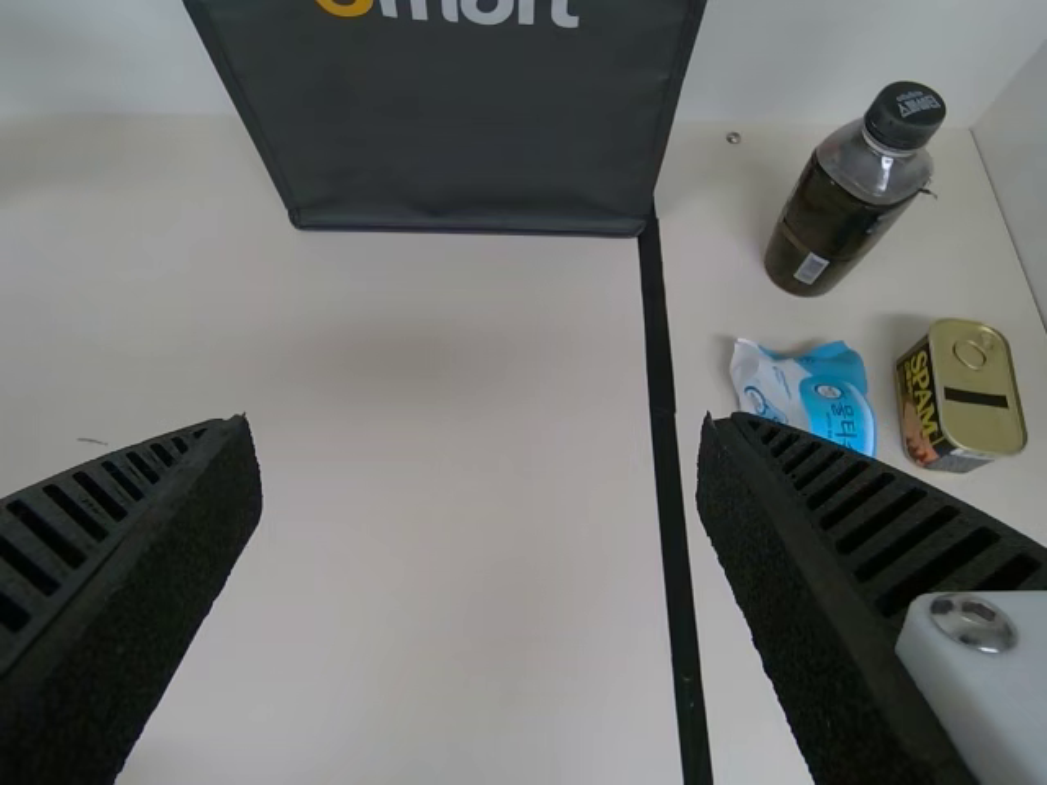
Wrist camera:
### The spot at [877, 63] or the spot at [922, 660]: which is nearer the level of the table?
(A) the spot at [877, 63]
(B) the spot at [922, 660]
(A)

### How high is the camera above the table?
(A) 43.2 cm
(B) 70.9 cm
(A)

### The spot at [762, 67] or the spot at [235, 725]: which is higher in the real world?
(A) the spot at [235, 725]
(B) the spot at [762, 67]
(B)

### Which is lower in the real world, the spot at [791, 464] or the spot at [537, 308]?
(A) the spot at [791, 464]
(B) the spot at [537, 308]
(B)

